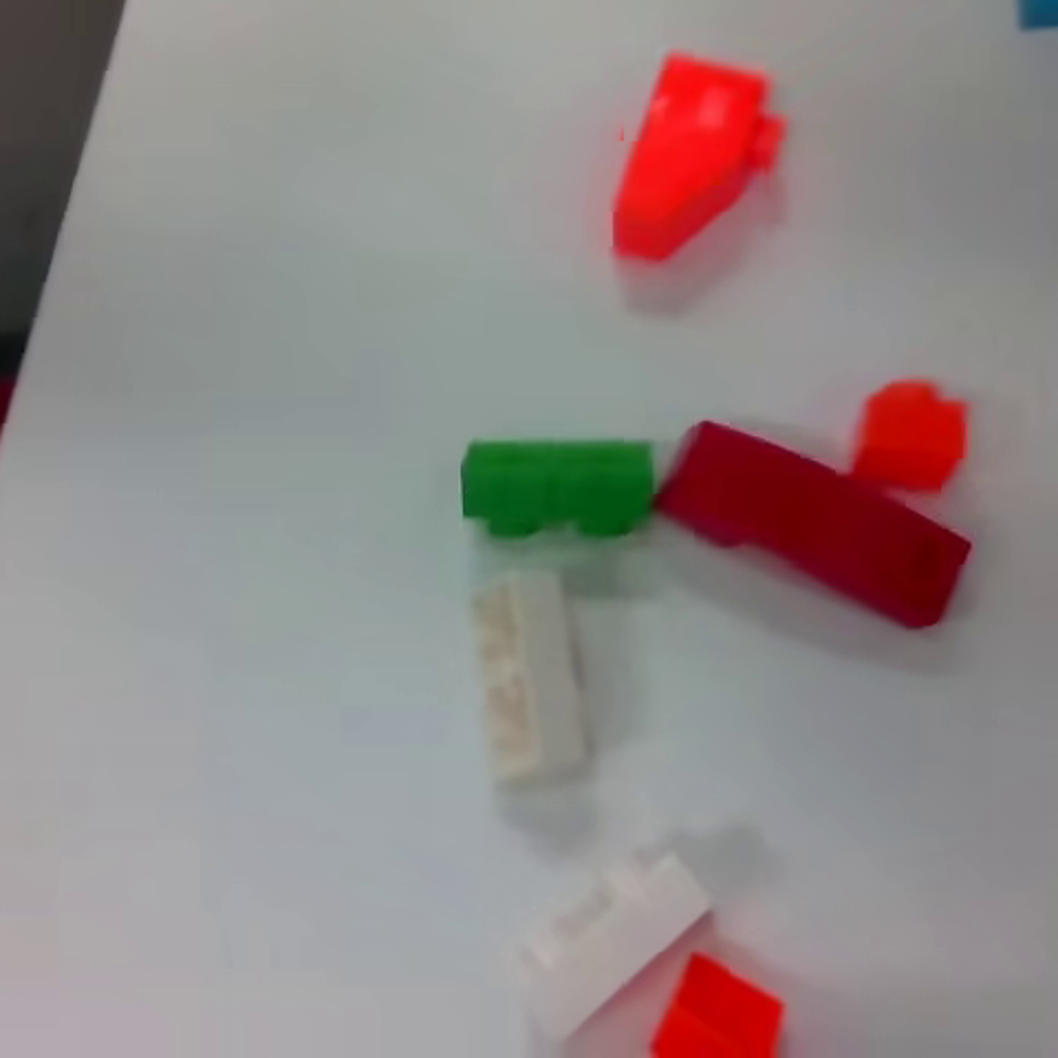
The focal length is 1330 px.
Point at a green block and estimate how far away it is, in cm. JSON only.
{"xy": [523, 486], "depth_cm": 21.6}
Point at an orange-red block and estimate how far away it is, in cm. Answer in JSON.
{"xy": [706, 133], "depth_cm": 23.3}
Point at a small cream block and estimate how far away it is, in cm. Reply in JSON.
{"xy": [534, 706], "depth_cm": 20.7}
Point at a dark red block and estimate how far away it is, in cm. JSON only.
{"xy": [735, 490], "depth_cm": 21.7}
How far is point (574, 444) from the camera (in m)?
0.22
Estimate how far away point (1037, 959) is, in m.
0.20
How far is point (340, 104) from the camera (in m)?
0.26
